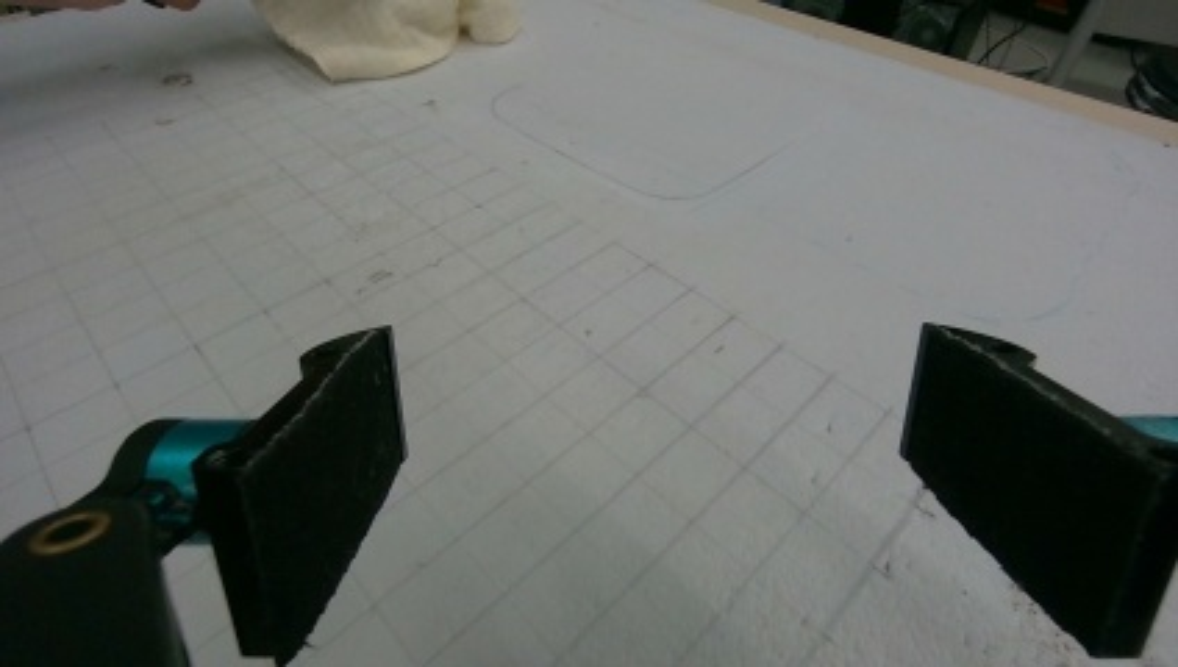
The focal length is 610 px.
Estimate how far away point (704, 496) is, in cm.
16.3
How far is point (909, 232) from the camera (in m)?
0.248
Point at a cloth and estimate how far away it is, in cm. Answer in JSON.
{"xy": [376, 34], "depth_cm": 34.8}
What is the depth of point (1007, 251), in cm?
24.0
